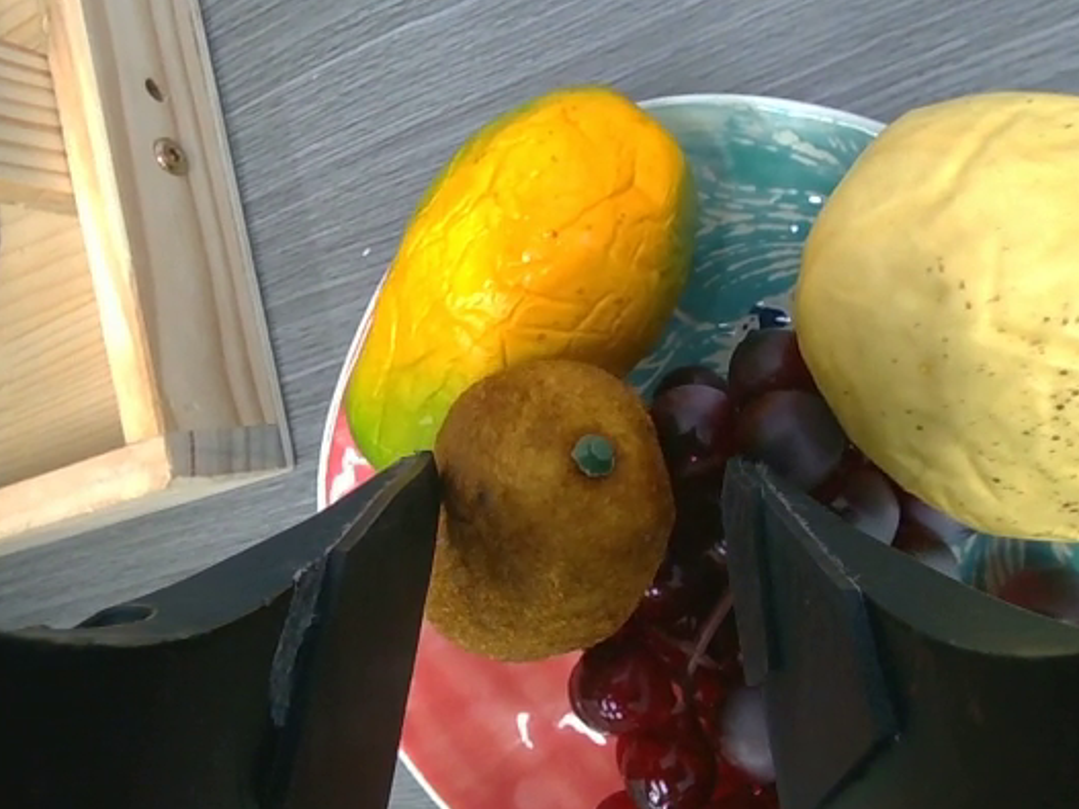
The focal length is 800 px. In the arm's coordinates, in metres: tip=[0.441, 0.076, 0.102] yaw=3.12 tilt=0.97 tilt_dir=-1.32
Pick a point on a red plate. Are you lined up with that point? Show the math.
Red plate: pixel (498, 750)
Going straight down, the gripper lands at: (584, 486)
Gap right in the picture: about -0.053 m
Gap up in the picture: about -0.081 m
Picture right, in the arm's axes = (cos(yaw), sin(yaw)) = (cos(3.12), sin(3.12)) = (-1.000, 0.022)
Picture up, in the arm's axes = (-sin(yaw), cos(yaw)) = (-0.022, -1.000)
Move = gap right * picture right + gap up * picture up = -0.053 * (-1.000, 0.022) + (-0.081) * (-0.022, -1.000) = (0.055, 0.080) m
Target = tip + move = (0.441, 0.076) + (0.055, 0.080) = (0.496, 0.156) m
Distance to move = sqrt(0.055^2 + 0.080^2) = 0.097 m
Lined up (within 0.02 m)? 0.097 >= 0.02, so no
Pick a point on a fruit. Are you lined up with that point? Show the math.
Fruit: pixel (547, 246)
Going straight down, the gripper lands at: (584, 486)
Gap right in the picture: about -0.010 m
Gap up in the picture: about 0.047 m
Picture right, in the arm's axes = (cos(yaw), sin(yaw)) = (cos(3.12), sin(3.12)) = (-1.000, 0.022)
Picture up, in the arm's axes = (-sin(yaw), cos(yaw)) = (-0.022, -1.000)
Move = gap right * picture right + gap up * picture up = -0.010 * (-1.000, 0.022) + 0.047 * (-0.022, -1.000) = (0.009, -0.047) m
Target = tip + move = (0.441, 0.076) + (0.009, -0.047) = (0.450, 0.029) m
Distance to move = sqrt(0.009^2 + (-0.047)^2) = 0.048 m
Lined up (within 0.02 m)? 0.048 >= 0.02, so no
